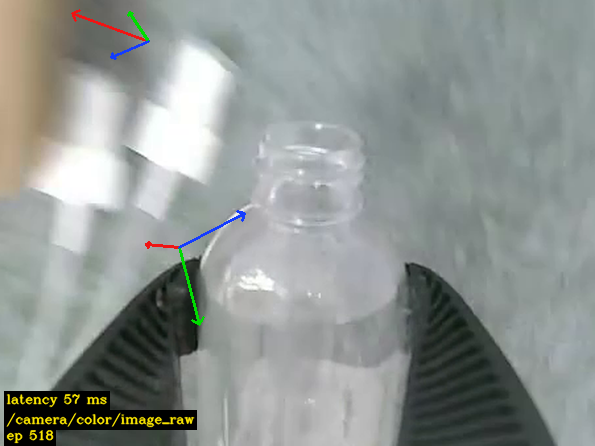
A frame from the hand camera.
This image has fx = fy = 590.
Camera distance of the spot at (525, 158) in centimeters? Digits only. 21.6
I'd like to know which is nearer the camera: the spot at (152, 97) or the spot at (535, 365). spot at (152, 97)
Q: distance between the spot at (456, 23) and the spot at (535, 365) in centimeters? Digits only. 13.8
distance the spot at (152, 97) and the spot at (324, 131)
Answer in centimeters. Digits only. 5.8
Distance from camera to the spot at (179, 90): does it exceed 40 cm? No.
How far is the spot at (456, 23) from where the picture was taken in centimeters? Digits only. 20.0
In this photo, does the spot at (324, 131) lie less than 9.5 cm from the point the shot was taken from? No.
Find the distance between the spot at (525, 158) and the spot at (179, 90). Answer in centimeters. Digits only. 12.7
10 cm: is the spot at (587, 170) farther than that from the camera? Yes.
